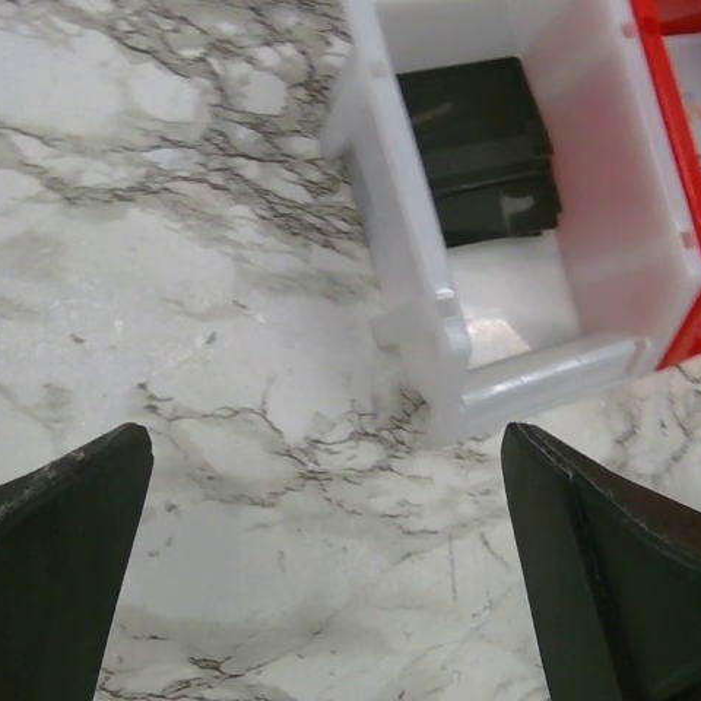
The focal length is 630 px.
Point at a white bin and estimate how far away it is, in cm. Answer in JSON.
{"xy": [523, 320], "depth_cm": 31.9}
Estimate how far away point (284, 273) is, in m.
0.291
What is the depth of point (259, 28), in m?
0.295
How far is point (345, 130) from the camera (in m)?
0.266
